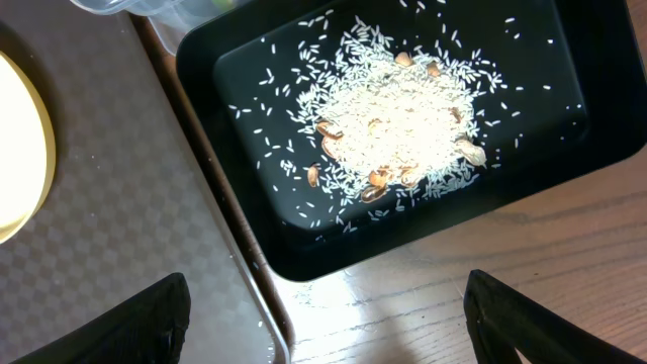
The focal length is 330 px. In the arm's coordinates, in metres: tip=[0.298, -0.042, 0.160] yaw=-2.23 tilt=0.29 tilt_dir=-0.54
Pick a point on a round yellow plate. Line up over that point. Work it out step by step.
Round yellow plate: pixel (27, 151)
Going straight down, the gripper lands at: (329, 195)
Offset right in the image ≈ -0.248 m
Offset up in the image ≈ 0.034 m
Image right, in the arm's axes = (cos(yaw), sin(yaw)) = (cos(-2.23), sin(-2.23)) = (-0.612, -0.790)
Image up, in the arm's axes = (-sin(yaw), cos(yaw)) = (0.790, -0.612)
Move = offset right × image right + offset up × image up = -0.248 × (-0.612, -0.790) + 0.034 × (0.790, -0.612) = (0.179, 0.175) m
Goal = tip + move = (0.298, -0.042) + (0.179, 0.175) = (0.477, 0.133) m
Length of the move = √(0.179² + 0.175²) = 0.250 m
Lined up to begin with (within 0.02 m)? 0.250 ≥ 0.02, so no
